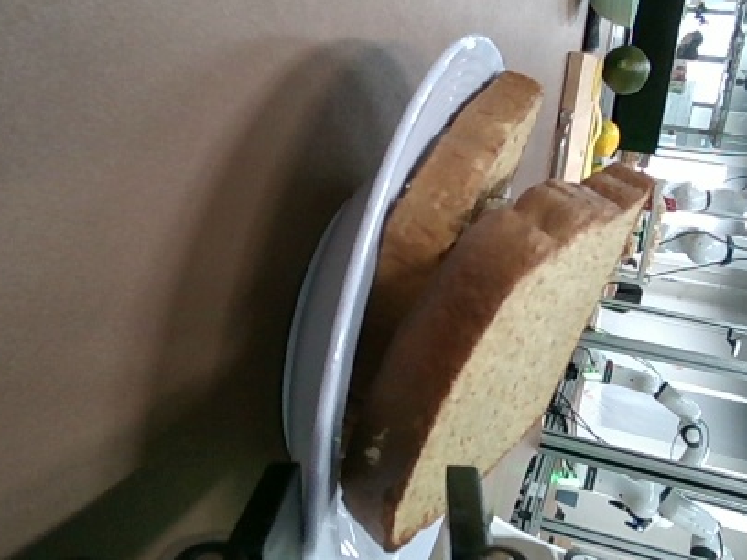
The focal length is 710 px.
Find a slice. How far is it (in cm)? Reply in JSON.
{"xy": [475, 361], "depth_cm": 17.4}
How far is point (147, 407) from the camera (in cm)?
15.1
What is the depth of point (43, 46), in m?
0.108
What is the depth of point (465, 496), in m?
0.145
